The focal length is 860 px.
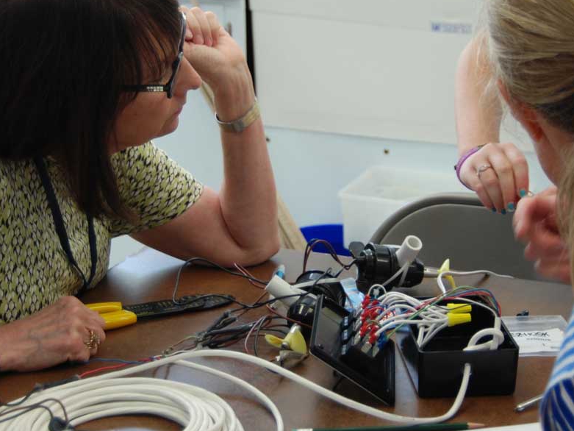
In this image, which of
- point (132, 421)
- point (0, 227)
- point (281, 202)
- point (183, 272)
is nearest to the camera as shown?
point (132, 421)

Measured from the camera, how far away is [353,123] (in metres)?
3.01

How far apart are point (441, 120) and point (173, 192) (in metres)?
1.45

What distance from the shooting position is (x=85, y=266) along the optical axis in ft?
4.78

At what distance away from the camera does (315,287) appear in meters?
1.36

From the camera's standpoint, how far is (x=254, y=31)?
118 inches

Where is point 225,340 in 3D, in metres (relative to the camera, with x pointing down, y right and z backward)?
(0.18, -0.09, -1.27)

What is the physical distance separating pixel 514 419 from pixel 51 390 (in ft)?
1.92

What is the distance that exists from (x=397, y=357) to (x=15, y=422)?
20.3 inches

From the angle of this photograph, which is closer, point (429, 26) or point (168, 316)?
point (168, 316)

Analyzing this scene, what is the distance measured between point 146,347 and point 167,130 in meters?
0.37

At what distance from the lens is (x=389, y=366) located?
1.13m

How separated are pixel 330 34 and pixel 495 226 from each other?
1.31 m

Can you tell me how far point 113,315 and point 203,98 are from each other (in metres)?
1.87

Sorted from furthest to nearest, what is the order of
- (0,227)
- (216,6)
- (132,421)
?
(216,6) → (0,227) → (132,421)

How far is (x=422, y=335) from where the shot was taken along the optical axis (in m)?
1.15

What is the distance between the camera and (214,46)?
65.3 inches

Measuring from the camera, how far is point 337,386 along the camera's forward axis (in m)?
1.13

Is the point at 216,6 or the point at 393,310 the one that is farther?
the point at 216,6

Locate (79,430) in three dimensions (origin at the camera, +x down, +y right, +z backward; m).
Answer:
(0.22, -0.21, -0.89)

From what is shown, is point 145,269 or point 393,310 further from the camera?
point 145,269

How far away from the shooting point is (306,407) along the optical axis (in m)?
1.08

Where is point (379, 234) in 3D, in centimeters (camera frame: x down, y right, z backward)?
(4, 20, -183)
